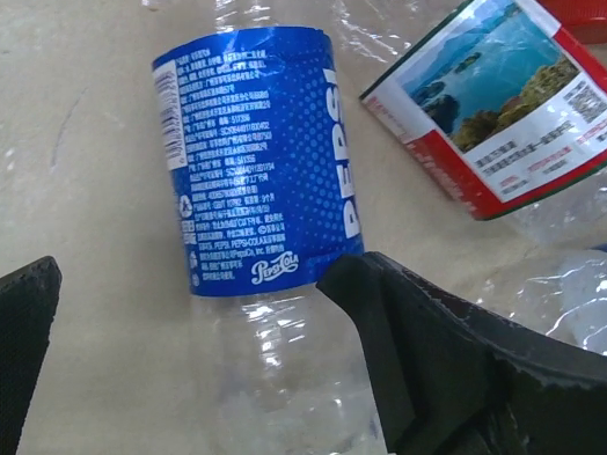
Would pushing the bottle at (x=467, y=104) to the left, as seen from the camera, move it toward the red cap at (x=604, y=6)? no
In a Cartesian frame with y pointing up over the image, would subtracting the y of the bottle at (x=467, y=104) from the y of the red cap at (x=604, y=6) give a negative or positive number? positive
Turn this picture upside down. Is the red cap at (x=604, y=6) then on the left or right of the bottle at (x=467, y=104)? left
